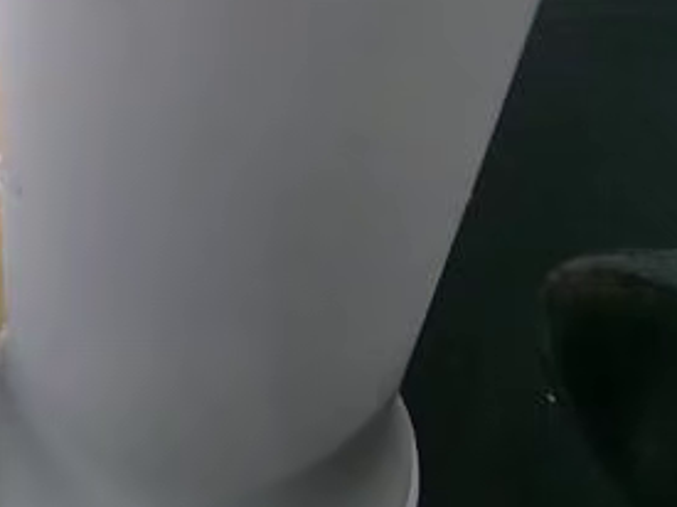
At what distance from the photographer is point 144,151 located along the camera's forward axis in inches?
2.34

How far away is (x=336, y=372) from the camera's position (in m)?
0.075

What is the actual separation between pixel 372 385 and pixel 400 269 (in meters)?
0.015

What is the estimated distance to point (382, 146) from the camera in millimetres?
59

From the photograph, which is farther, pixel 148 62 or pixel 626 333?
pixel 626 333

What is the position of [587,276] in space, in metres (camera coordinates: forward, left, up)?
(0.099, -0.023, -0.002)

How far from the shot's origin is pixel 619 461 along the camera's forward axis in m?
0.095

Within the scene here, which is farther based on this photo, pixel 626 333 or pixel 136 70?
pixel 626 333

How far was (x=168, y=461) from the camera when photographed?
78 mm

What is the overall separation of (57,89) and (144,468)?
3.4 cm

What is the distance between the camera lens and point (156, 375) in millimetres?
72

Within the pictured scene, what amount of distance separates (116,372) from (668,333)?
0.146 feet

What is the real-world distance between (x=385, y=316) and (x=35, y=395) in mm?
30

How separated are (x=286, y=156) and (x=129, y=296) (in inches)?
0.66

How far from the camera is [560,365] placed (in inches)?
4.03

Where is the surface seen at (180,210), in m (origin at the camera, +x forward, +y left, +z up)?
(0.061, 0.010, 0.003)

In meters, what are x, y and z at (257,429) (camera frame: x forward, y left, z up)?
(0.077, 0.007, -0.014)

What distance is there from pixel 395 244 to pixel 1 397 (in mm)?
42

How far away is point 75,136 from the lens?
0.061 m

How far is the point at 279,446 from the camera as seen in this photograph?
3.15 inches
